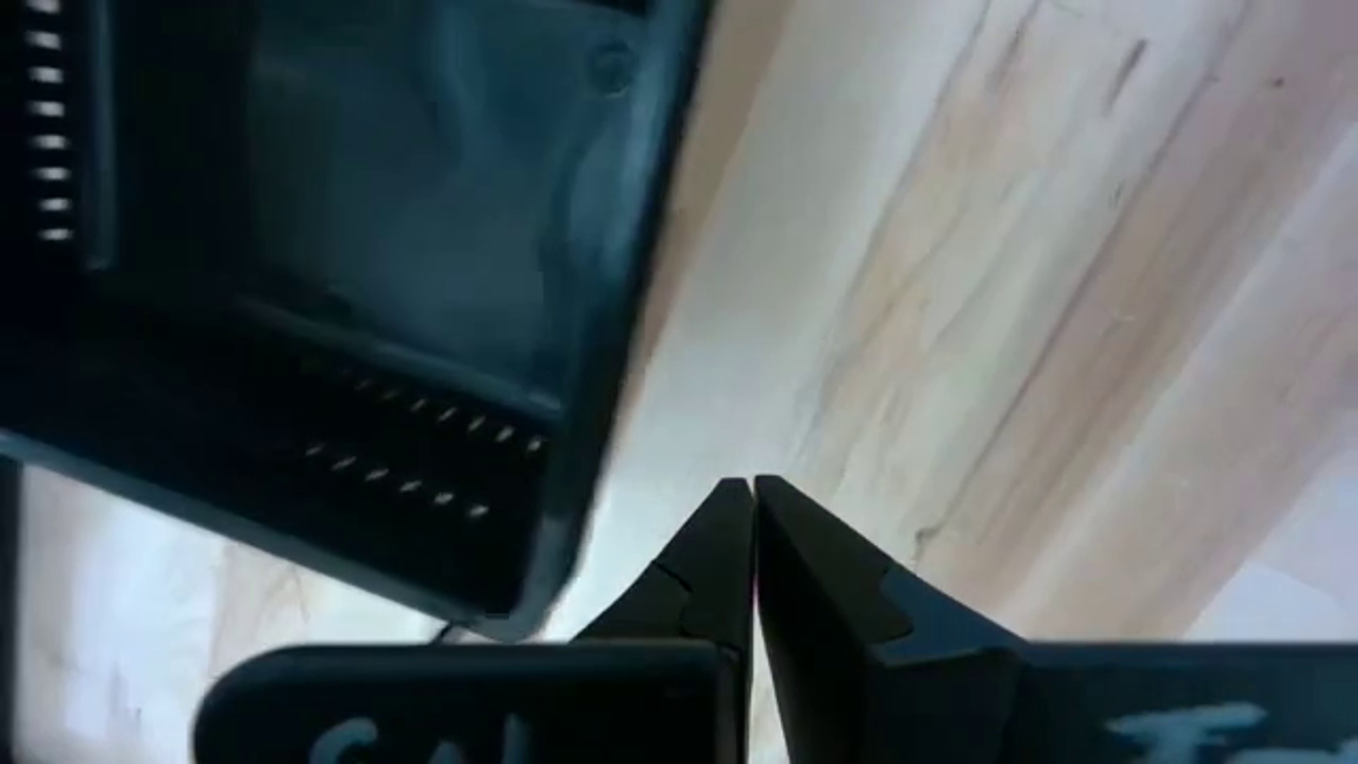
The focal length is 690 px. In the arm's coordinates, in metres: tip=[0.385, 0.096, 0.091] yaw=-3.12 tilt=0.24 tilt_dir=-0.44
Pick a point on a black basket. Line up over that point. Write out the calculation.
Black basket: at (336, 183)
Going straight down, the gripper lands at: (791, 376)
Gap right in the picture ~ -0.139 m
Gap up in the picture ~ 0.056 m
Picture right, in the arm's axes = (cos(yaw), sin(yaw)) = (cos(-3.12), sin(-3.12)) = (-1.000, -0.022)
Picture up, in the arm's axes = (-sin(yaw), cos(yaw)) = (0.022, -1.000)
Move = gap right * picture right + gap up * picture up = -0.139 * (-1.000, -0.022) + 0.056 * (0.022, -1.000) = (0.140, -0.053) m
New position = tip + move = (0.385, 0.096) + (0.140, -0.053) = (0.525, 0.043) m
Distance to move = sqrt(0.140**2 + (-0.053)**2) = 0.150 m
Lined up before the move (within 0.02 m)? 0.150 >= 0.02, so no
